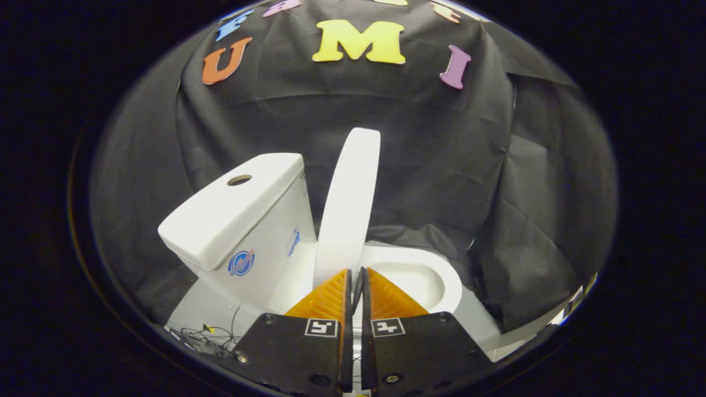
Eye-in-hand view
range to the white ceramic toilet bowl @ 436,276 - 49.4 centimeters
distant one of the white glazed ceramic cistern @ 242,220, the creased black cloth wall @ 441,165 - the creased black cloth wall
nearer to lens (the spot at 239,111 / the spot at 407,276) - the spot at 407,276
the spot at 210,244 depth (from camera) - 13.5 centimeters
